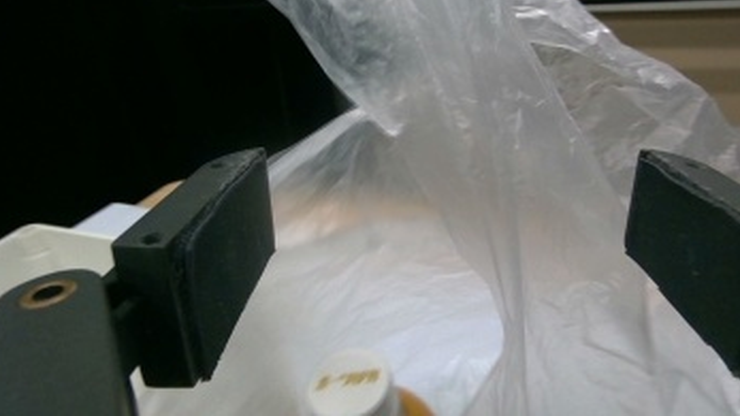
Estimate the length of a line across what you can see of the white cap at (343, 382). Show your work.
Physical span ≈ 2.8 cm
Edges: (310, 382), (391, 382)
Apparent span = 391 − 310 = 81 px
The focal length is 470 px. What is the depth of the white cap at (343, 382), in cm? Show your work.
Depth = focal length × physical span ÷ apparent span = 470 × 2.8 ÷ 81 = 16.2 cm
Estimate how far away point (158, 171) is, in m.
1.46
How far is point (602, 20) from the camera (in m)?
1.36
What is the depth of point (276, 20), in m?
1.38
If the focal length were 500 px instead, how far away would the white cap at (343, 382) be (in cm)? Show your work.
Depth = focal length × physical span ÷ apparent span = 500 × 2.8 ÷ 81 = 17.3 cm
